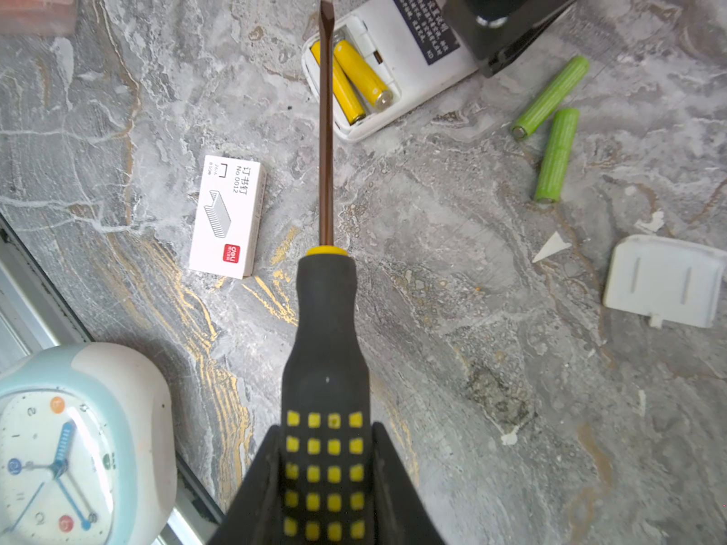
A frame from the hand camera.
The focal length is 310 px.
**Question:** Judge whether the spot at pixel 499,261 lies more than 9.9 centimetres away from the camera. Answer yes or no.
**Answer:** Yes.

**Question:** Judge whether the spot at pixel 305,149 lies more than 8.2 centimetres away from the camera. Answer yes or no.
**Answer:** Yes.

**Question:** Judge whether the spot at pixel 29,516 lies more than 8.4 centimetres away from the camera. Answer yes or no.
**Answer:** Yes.

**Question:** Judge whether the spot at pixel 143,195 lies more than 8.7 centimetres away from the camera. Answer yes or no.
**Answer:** Yes.

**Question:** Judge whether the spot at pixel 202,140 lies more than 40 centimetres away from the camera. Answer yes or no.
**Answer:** No.

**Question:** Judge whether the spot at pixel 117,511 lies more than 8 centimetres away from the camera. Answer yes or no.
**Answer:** Yes.

